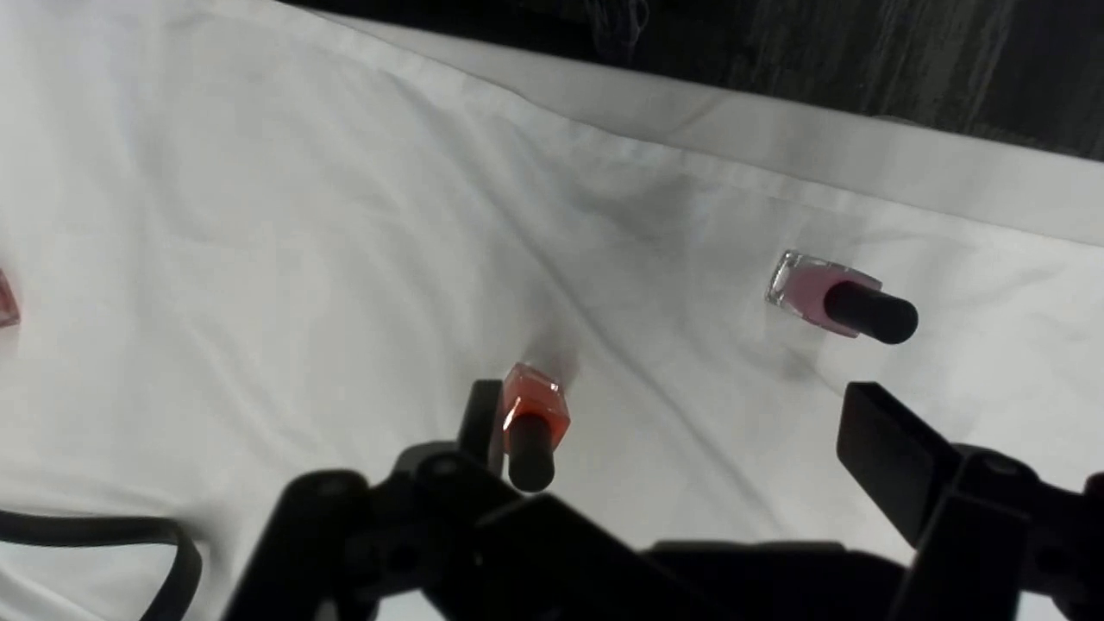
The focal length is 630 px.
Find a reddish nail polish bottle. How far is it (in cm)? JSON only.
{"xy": [822, 290], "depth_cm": 26.8}
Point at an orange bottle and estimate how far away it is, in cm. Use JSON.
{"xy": [535, 404], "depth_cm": 26.2}
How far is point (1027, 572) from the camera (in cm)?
11.3
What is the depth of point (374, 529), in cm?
10.8
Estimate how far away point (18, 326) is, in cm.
28.6
